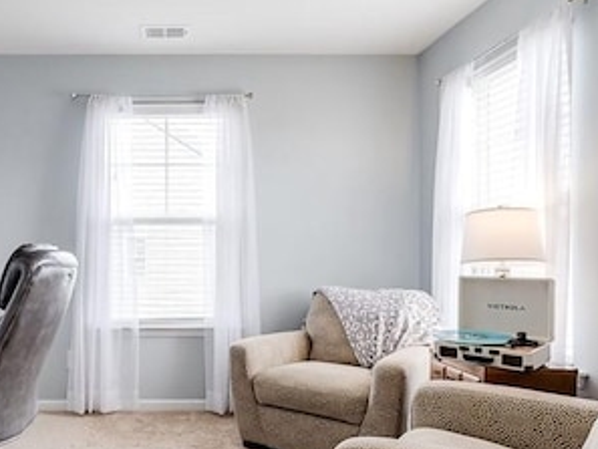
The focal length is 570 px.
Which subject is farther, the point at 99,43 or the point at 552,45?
the point at 99,43

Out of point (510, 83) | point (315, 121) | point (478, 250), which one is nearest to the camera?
point (478, 250)

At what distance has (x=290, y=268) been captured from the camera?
13.5ft

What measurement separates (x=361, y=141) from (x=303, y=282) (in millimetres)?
1076

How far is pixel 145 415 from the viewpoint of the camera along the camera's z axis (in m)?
3.63

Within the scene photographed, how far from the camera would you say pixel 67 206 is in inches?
149

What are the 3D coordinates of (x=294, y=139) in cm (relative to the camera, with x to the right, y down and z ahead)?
(-7, -59, 419)

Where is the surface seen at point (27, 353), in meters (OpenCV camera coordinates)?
(-0.96, 0.46, 1.83)

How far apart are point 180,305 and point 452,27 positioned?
8.09ft

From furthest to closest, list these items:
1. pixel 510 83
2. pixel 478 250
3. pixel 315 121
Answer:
pixel 315 121 → pixel 510 83 → pixel 478 250

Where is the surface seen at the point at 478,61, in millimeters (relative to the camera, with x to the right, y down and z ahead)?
(930, -881, 3564)

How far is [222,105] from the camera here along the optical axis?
4001 mm

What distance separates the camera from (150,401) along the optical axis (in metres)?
3.79

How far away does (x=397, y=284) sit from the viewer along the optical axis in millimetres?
4286

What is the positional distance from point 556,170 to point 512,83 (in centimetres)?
73

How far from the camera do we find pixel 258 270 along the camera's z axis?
4014 mm

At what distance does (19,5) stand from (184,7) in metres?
0.92

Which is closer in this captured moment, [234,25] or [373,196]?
[234,25]

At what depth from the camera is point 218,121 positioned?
3.99 m

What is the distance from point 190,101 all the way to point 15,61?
1265 mm

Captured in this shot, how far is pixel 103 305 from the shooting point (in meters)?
3.66

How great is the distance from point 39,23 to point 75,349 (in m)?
2.10

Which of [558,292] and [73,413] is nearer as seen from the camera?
[558,292]
